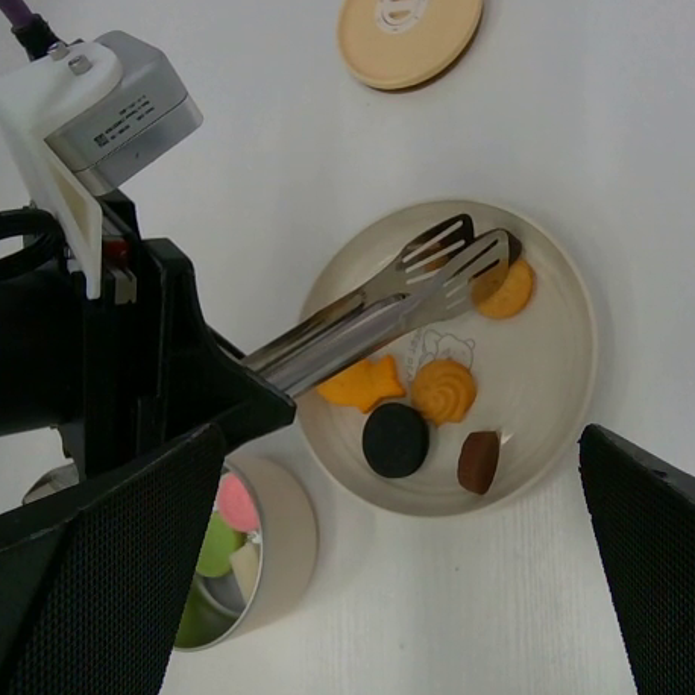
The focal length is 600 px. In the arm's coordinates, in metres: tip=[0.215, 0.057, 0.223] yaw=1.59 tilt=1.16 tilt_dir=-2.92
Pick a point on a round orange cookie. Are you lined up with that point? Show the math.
Round orange cookie: pixel (509, 292)
Going straight down, the gripper lands at: (546, 467)
Gap right in the image ≈ -0.018 m
Gap up in the image ≈ 0.104 m
Image right, in the arm's axes = (cos(yaw), sin(yaw)) = (cos(1.59), sin(1.59)) = (-0.019, 1.000)
Image up, in the arm's axes = (-sin(yaw), cos(yaw)) = (-1.000, -0.019)
Move = gap right * image right + gap up * image up = -0.018 * (-0.019, 1.000) + 0.104 * (-1.000, -0.019) = (-0.104, -0.020) m
New position = tip + move = (0.215, 0.057) + (-0.104, -0.020) = (0.111, 0.037) m
Distance to move = sqrt((-0.104)^2 + (-0.020)^2) = 0.106 m
Lined up (within 0.02 m)? 0.106 >= 0.02, so no
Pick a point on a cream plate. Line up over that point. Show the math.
Cream plate: pixel (554, 377)
Going straight down, the gripper lands at: (546, 467)
Gap right in the image ≈ 0.005 m
Gap up in the image ≈ 0.053 m
Image right, in the arm's axes = (cos(yaw), sin(yaw)) = (cos(1.59), sin(1.59)) = (-0.019, 1.000)
Image up, in the arm's axes = (-sin(yaw), cos(yaw)) = (-1.000, -0.019)
Move = gap right * image right + gap up * image up = 0.005 * (-0.019, 1.000) + 0.053 * (-1.000, -0.019) = (-0.053, 0.004) m
New position = tip + move = (0.215, 0.057) + (-0.053, 0.004) = (0.162, 0.061) m
Distance to move = sqrt((-0.053)^2 + 0.004^2) = 0.053 m
Lined up before the move (within 0.02 m)? 0.053 >= 0.02, so no
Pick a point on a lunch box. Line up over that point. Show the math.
Lunch box: pixel (267, 551)
Going straight down, the gripper lands at: (546, 467)
Gap right in the image ≈ -0.154 m
Gap up in the image ≈ -0.047 m
Image right, in the arm's axes = (cos(yaw), sin(yaw)) = (cos(1.59), sin(1.59)) = (-0.019, 1.000)
Image up, in the arm's axes = (-sin(yaw), cos(yaw)) = (-1.000, -0.019)
Move = gap right * image right + gap up * image up = -0.154 * (-0.019, 1.000) + (-0.047) * (-1.000, -0.019) = (0.050, -0.153) m
New position = tip + move = (0.215, 0.057) + (0.050, -0.153) = (0.265, -0.096) m
Distance to move = sqrt(0.050^2 + (-0.153)^2) = 0.161 m
Lined up before the move (within 0.02 m)? 0.161 >= 0.02, so no
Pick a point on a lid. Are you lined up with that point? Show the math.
Lid: pixel (411, 28)
Going straight down, the gripper lands at: (546, 467)
Gap right in the image ≈ -0.082 m
Gap up in the image ≈ 0.315 m
Image right, in the arm's axes = (cos(yaw), sin(yaw)) = (cos(1.59), sin(1.59)) = (-0.019, 1.000)
Image up, in the arm's axes = (-sin(yaw), cos(yaw)) = (-1.000, -0.019)
Move = gap right * image right + gap up * image up = -0.082 * (-0.019, 1.000) + 0.315 * (-1.000, -0.019) = (-0.313, -0.088) m
New position = tip + move = (0.215, 0.057) + (-0.313, -0.088) = (-0.098, -0.031) m
Distance to move = sqrt((-0.313)^2 + (-0.088)^2) = 0.325 m
Lined up (within 0.02 m)? 0.325 >= 0.02, so no
